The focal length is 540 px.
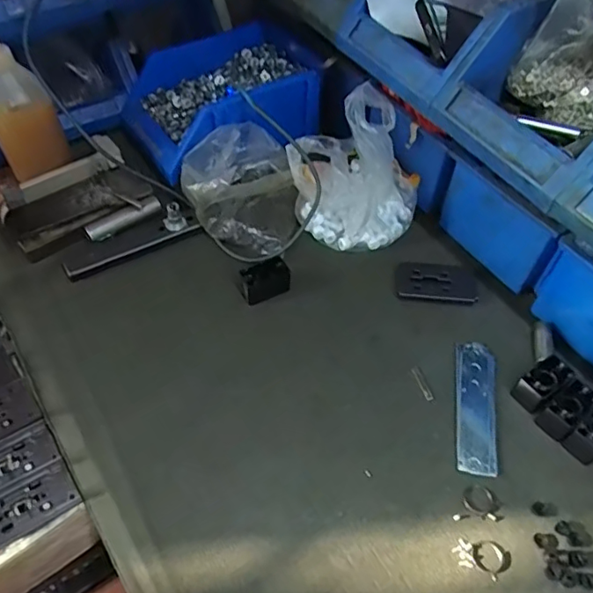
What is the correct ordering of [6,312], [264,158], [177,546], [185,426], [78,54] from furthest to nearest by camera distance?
[78,54], [264,158], [6,312], [185,426], [177,546]

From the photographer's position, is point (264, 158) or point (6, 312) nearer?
point (6, 312)

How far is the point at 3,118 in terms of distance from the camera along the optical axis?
58.6 centimetres

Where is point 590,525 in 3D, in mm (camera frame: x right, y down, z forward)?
(252, 197, 462)

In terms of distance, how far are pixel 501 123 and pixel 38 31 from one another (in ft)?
1.756

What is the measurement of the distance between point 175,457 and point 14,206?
0.343m

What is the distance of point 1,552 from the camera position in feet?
1.513

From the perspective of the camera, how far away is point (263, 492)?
1.540 feet

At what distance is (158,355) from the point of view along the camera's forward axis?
55.4 cm

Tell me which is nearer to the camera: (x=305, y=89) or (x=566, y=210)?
(x=566, y=210)

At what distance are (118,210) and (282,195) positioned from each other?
200 millimetres

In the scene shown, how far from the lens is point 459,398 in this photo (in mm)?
529

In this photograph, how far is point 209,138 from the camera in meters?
0.649

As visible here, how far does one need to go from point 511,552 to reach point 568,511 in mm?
68

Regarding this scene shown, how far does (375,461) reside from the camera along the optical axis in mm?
486

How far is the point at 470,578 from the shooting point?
43.0 cm

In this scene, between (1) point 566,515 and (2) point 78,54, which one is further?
(2) point 78,54

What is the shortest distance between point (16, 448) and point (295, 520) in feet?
0.888

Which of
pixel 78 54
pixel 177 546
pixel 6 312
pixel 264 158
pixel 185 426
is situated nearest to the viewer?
pixel 177 546

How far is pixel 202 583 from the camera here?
41.9 centimetres

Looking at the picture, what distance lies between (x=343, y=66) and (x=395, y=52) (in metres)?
0.159

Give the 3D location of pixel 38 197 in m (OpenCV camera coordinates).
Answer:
(-0.317, -0.121, 0.660)

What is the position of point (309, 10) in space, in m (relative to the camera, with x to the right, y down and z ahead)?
(0.015, -0.341, 0.644)
